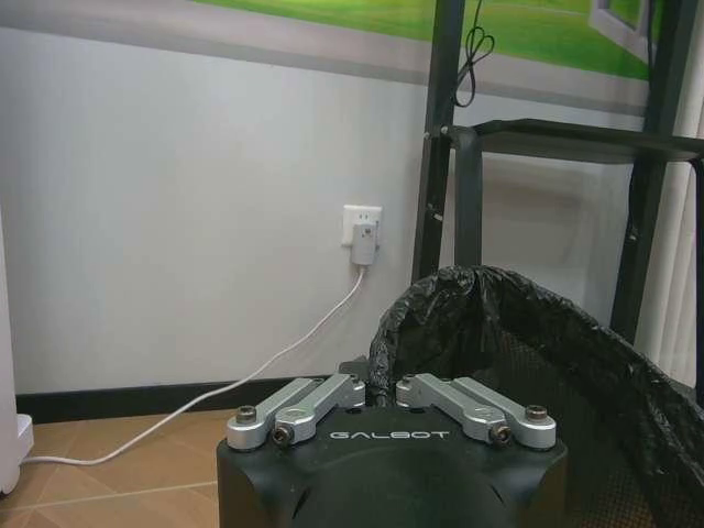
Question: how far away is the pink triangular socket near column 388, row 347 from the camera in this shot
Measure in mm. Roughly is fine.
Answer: The camera can't see the pink triangular socket from here.

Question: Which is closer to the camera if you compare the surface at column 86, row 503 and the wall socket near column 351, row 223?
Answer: Of the surface at column 86, row 503 and the wall socket near column 351, row 223, the camera is closer to the surface at column 86, row 503.

